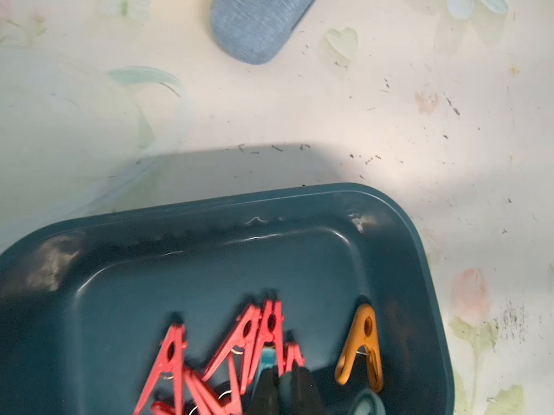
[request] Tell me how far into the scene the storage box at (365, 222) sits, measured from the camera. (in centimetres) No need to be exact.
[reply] 20
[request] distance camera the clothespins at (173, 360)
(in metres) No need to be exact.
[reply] 0.18
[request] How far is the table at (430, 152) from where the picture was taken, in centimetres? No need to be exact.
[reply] 27
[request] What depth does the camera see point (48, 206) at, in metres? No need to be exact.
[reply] 0.20
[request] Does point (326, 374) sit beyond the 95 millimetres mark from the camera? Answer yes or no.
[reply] Yes.
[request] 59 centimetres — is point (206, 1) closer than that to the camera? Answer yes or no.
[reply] Yes.
